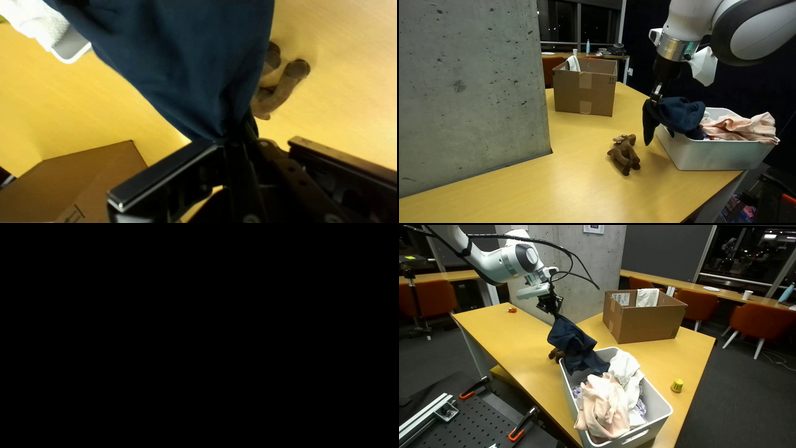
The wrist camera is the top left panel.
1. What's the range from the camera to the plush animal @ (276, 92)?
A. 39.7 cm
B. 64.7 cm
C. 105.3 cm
A. 39.7 cm
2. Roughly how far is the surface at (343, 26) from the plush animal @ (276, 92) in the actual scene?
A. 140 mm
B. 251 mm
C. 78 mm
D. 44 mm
A. 140 mm
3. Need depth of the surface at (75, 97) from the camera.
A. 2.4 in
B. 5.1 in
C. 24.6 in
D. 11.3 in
C. 24.6 in
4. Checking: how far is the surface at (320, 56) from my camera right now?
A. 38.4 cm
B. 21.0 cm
A. 38.4 cm
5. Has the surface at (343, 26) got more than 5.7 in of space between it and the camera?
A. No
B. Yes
B. Yes
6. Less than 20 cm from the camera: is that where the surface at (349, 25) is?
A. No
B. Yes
A. No
